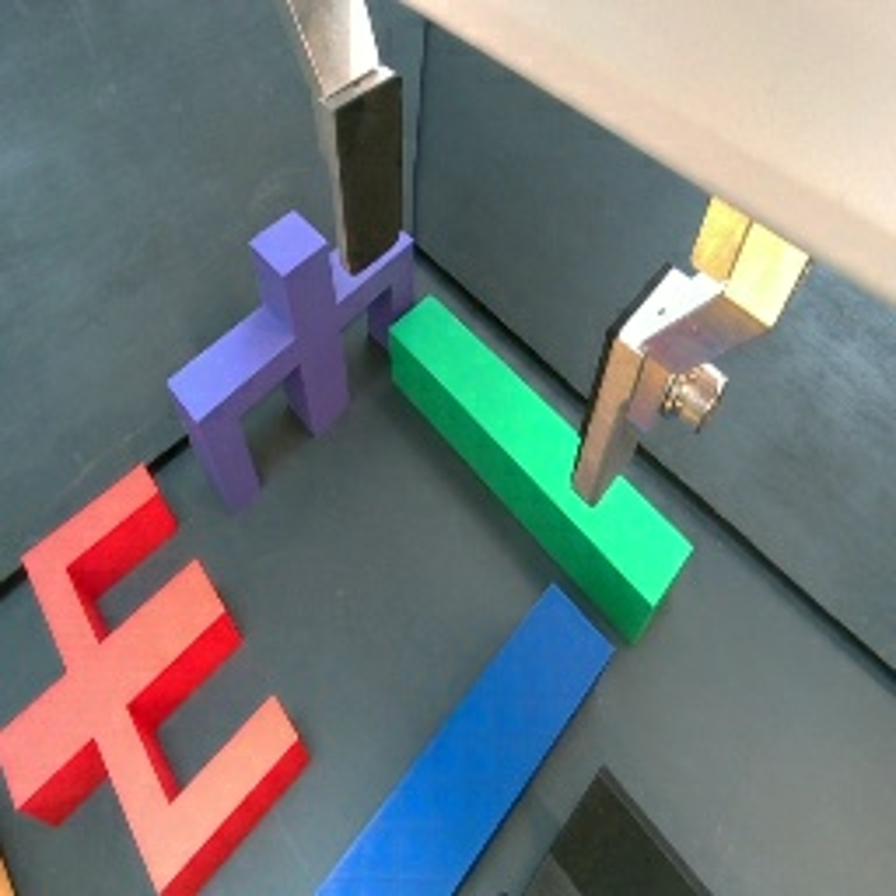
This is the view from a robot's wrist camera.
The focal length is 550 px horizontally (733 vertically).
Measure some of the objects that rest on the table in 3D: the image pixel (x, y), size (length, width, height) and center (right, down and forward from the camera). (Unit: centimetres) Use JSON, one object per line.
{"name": "green rectangular block", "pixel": [621, 551], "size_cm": [19.6, 4.1, 3.7], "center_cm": [4.3, 0.5, 32.8]}

